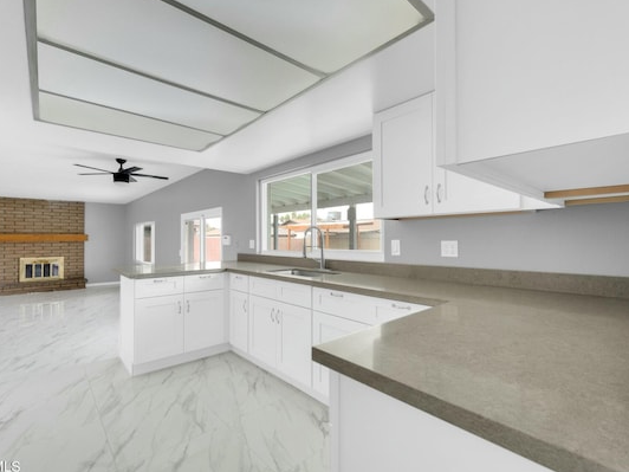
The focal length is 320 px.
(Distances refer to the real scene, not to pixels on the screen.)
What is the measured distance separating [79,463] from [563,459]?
7.15 ft

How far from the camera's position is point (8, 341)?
3.68 m

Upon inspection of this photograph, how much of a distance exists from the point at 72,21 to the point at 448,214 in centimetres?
209

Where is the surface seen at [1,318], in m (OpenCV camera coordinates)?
(-4.63, 1.23, 4.76)

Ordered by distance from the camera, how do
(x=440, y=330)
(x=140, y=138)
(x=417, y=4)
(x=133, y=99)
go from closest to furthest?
(x=440, y=330)
(x=417, y=4)
(x=133, y=99)
(x=140, y=138)

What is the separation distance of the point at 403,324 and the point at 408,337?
0.14 m

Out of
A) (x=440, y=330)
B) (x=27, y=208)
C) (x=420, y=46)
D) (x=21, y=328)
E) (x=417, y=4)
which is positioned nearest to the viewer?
(x=440, y=330)

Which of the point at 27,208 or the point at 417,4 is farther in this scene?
the point at 27,208

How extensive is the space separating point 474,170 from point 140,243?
29.6 feet

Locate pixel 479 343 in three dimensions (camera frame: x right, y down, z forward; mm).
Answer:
(462, 302, 906)

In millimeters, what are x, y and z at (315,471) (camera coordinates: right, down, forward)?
(2, 1194, 1635)

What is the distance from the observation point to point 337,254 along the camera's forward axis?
3.10 metres

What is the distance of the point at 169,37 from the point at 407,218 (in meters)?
1.79

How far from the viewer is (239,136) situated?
2.82m

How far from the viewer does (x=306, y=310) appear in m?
2.38

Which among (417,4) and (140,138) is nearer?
(417,4)

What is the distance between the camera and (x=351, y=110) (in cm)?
229

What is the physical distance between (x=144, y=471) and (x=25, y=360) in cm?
244

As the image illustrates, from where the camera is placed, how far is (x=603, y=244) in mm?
1645

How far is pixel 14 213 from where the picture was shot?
25.7 feet

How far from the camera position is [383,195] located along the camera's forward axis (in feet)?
7.44

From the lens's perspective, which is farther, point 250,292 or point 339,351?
point 250,292

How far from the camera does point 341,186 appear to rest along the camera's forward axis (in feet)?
10.7
